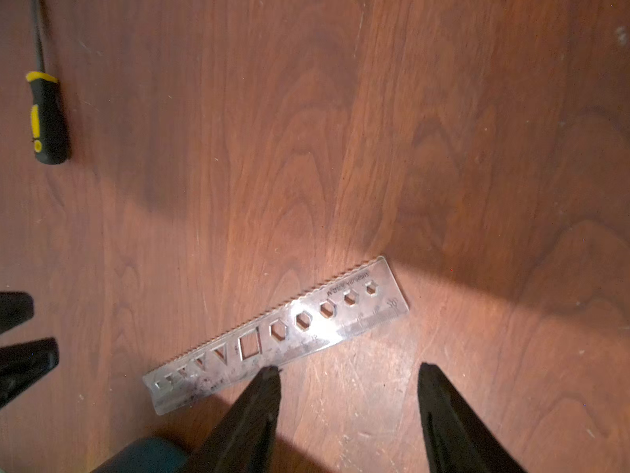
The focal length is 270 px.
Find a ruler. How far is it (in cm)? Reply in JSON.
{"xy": [359, 300], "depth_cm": 14.5}
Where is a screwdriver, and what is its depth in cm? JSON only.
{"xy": [48, 120], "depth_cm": 19.2}
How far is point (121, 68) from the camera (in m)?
0.175
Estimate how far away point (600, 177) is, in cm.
10.8
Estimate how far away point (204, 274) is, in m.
0.175
